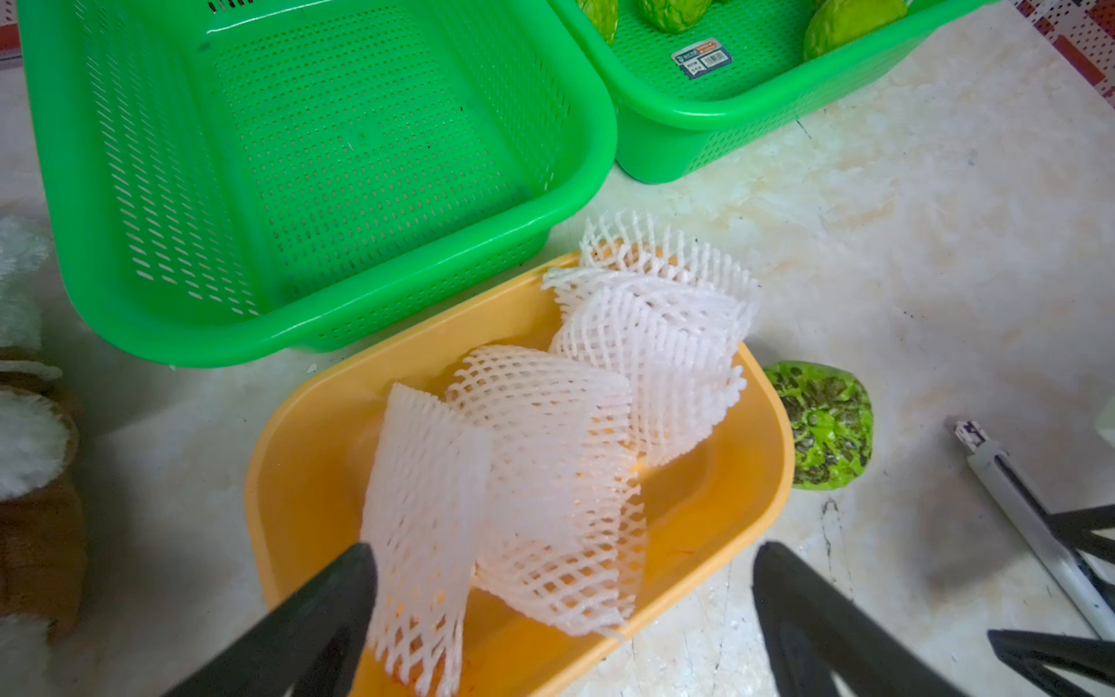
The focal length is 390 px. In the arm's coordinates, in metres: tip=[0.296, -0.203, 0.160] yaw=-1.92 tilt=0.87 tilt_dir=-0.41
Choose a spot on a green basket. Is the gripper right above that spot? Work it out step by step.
Green basket: at (304, 163)
Where the gripper would land: (549, 546)
Error right in the picture ≈ -0.193 m
Error up in the picture ≈ 0.249 m
Picture right, in the arm's axes = (cos(yaw), sin(yaw)) = (cos(-1.92), sin(-1.92)) = (-0.342, -0.940)
Picture up, in the arm's axes = (-sin(yaw), cos(yaw)) = (0.940, -0.342)
Move = error right × picture right + error up × picture up = -0.193 × (-0.342, -0.940) + 0.249 × (0.940, -0.342) = (0.300, 0.096) m
Goal = tip + move = (0.296, -0.203) + (0.300, 0.096) = (0.596, -0.107) m
Distance to move = √(0.300² + 0.096²) = 0.315 m
Lined up (within 0.02 m)? 0.315 ≥ 0.02, so no
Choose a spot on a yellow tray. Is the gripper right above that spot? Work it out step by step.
Yellow tray: at (718, 495)
Where the gripper would land: (549, 546)
Error right in the picture ≈ 0.099 m
Error up in the picture ≈ 0.022 m
Picture right, in the arm's axes = (cos(yaw), sin(yaw)) = (cos(-1.92), sin(-1.92)) = (-0.342, -0.940)
Picture up, in the arm's axes = (-sin(yaw), cos(yaw)) = (0.940, -0.342)
Move = error right × picture right + error up × picture up = 0.099 × (-0.342, -0.940) + 0.022 × (0.940, -0.342) = (-0.013, -0.101) m
Goal = tip + move = (0.296, -0.203) + (-0.013, -0.101) = (0.283, -0.304) m
Distance to move = √((-0.013)² + (-0.101)²) = 0.102 m
Lined up (within 0.02 m)? 0.102 ≥ 0.02, so no
